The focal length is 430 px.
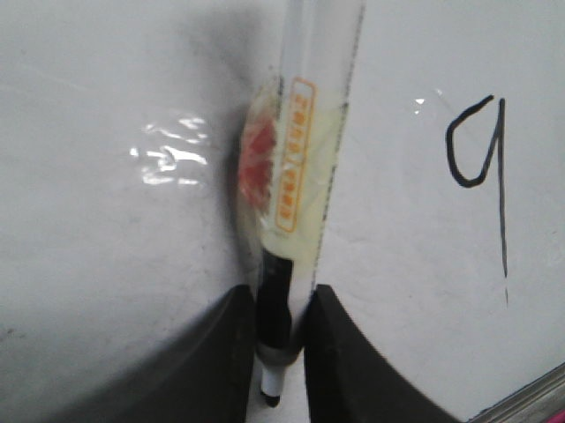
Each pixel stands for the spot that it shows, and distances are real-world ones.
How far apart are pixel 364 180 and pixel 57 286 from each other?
86 mm

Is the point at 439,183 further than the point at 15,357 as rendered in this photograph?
Yes

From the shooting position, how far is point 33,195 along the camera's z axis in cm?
8.6

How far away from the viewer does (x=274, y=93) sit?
101 millimetres

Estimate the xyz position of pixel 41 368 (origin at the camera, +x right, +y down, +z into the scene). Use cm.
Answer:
(-5.0, 3.6, 9.0)

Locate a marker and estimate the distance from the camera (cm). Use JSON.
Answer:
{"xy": [295, 203], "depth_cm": 8.5}

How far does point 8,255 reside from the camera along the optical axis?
8.4cm

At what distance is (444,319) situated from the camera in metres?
0.161

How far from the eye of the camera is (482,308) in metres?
0.175

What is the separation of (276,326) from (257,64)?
63 millimetres

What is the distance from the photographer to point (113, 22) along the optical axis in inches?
3.51

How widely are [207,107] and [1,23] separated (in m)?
0.042

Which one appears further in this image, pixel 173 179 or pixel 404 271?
pixel 404 271

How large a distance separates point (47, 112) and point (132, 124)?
0.053 feet

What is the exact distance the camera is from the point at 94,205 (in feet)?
0.302

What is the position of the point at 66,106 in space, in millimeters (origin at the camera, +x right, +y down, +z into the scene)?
(-43, -17, 87)

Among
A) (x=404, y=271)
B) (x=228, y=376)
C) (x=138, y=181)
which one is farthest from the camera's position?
(x=404, y=271)

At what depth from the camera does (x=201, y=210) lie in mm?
104
